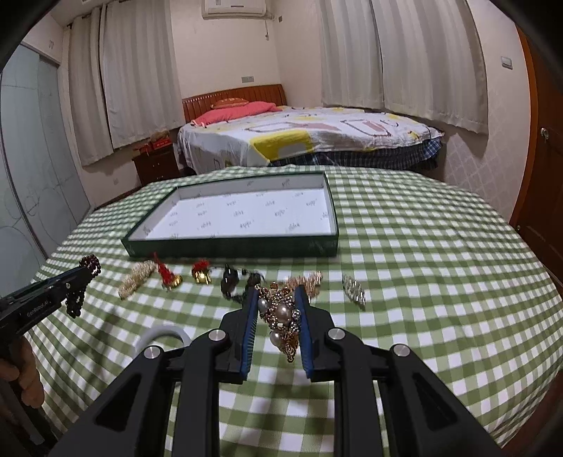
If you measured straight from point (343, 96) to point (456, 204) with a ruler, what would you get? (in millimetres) about 1848 millimetres
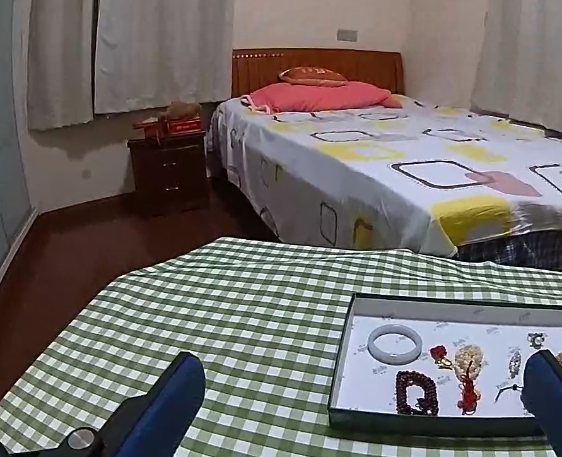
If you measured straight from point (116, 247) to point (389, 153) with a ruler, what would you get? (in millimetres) about 1491 millimetres
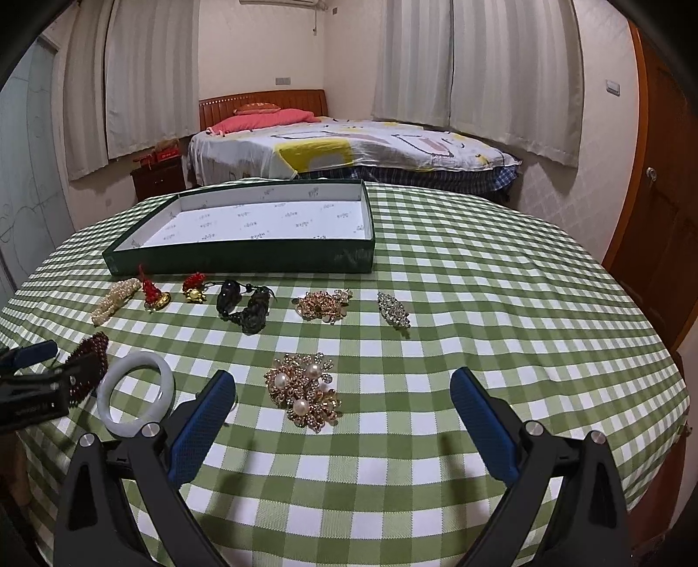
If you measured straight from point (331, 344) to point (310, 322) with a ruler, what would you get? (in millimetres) about 27 millimetres
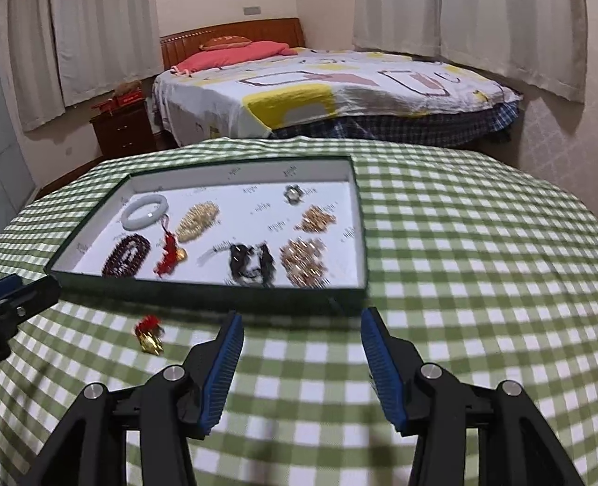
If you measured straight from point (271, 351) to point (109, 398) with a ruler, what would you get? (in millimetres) about 136 millimetres
